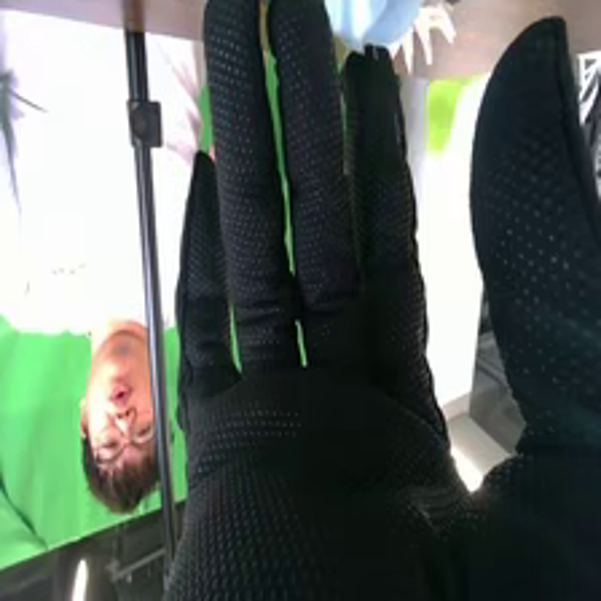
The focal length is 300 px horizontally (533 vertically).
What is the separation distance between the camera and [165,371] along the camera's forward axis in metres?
0.422

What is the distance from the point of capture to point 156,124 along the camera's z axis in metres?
0.368
